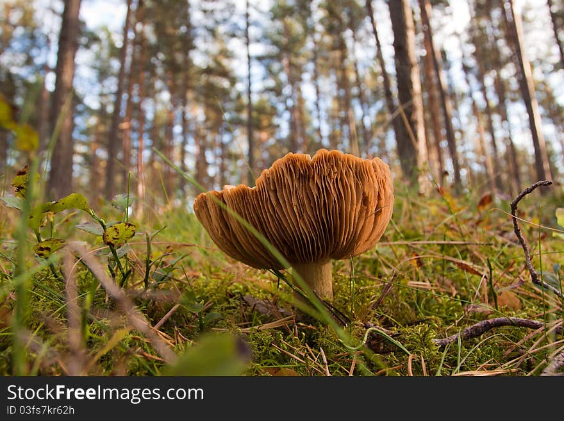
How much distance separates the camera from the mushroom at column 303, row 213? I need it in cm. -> 18.3 centimeters
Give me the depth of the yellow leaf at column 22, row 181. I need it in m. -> 0.164 meters
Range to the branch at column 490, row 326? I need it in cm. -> 17.5 centimeters
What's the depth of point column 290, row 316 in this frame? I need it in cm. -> 20.0 centimeters
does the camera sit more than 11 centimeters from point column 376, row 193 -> yes
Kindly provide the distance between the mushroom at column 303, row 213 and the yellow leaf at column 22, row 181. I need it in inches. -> 4.5 inches
